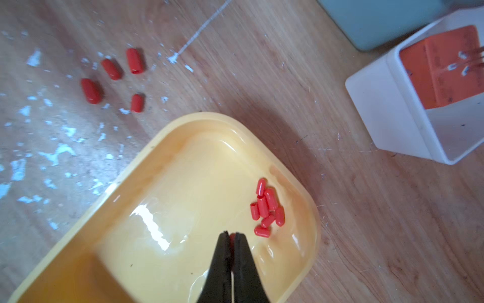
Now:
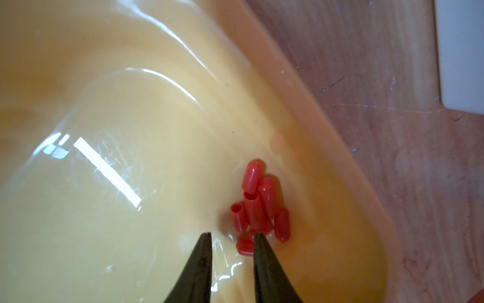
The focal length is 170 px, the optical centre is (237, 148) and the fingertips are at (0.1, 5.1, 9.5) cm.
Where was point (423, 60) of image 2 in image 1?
[354, 123]
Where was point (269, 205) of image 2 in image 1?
[270, 204]
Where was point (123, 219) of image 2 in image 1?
[200, 206]
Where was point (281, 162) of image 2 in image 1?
[276, 179]
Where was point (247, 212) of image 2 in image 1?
[259, 208]
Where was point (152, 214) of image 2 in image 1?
[212, 206]
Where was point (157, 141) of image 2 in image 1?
[216, 170]
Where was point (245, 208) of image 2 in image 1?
[258, 206]
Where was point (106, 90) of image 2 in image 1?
[197, 147]
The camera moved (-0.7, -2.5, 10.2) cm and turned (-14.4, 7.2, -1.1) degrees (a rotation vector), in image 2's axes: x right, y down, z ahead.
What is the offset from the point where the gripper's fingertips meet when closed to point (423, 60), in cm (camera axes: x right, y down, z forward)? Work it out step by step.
In image 1: (354, 123)
Lens distortion: small
With the camera's turn undone = (354, 123) rotated by (14.4, -7.2, 1.1) degrees = (332, 83)
Disparity in x = 332 - 423 = -91 px
Pixels from centre = 332 - 237 = 95 px
Depth = (focal length * move right - pixels from centre * move ahead) / disparity = (170 * (-0.7) - 95 * 10.2) / (-91) = (-119 - 969) / (-91) = -1088 / (-91) = 12.0 cm
Right of the camera ≈ 13.2 cm
Down from the camera ≈ -5.8 cm
Offset = (right, down, depth) - fingertips = (13.2, -5.8, 12.0) - (0.1, 5.1, 9.5) = (13.1, -10.9, 2.5) cm
Would closing now pinch that exact spot? no
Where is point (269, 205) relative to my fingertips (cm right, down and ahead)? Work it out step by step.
In image 1: (270, 204)
Lens distortion: small
With the camera's turn undone = (270, 204) rotated by (14.4, -7.2, 1.1) degrees = (246, 159)
Disparity in y = 159 - 205 = -46 px
Pixels from centre = 159 - 148 = 11 px
Depth = (focal length * move down - pixels from centre * move ahead) / disparity = (170 * (-2.5) - 11 * 10.2) / (-46) = (-425 - 112.2) / (-46) = -537.2 / (-46) = 11.7 cm
Right of the camera ≈ 2.2 cm
Down from the camera ≈ 3.7 cm
Offset = (right, down, depth) - fingertips = (2.2, 3.7, 11.7) - (0.1, 5.1, 9.5) = (2.1, -1.4, 2.2) cm
Would closing now pinch that exact spot? no
